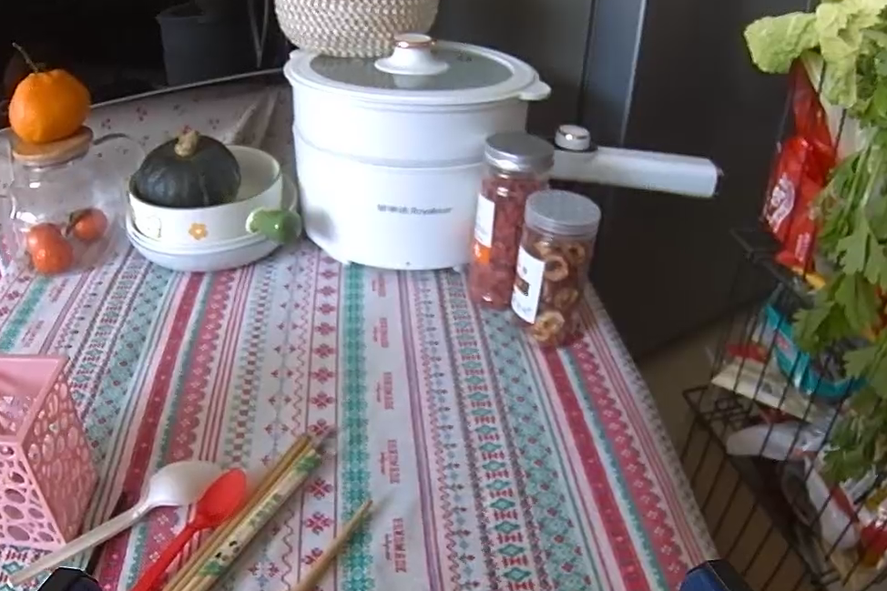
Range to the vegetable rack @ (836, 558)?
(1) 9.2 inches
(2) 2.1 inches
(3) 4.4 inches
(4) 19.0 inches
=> (4)
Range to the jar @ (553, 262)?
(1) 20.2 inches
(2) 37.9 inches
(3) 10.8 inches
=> (1)
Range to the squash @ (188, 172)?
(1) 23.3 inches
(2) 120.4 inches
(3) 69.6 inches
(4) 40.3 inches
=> (1)
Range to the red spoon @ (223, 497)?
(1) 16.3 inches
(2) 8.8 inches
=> (1)
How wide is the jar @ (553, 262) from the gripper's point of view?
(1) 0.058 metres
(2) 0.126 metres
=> (1)
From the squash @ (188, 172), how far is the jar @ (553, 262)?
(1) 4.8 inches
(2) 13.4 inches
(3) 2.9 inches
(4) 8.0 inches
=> (2)
